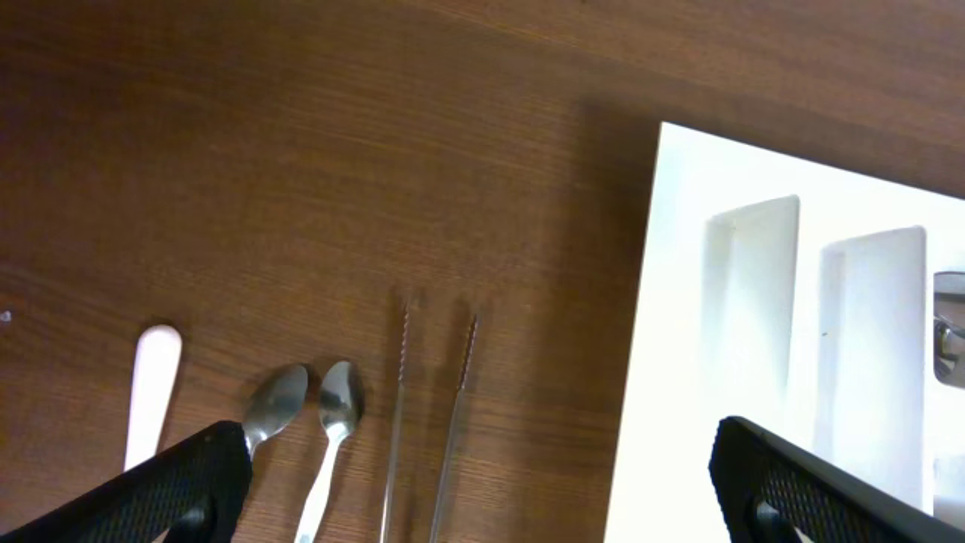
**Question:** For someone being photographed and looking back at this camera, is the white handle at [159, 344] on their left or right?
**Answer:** right

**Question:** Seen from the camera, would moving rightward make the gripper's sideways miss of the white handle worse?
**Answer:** yes

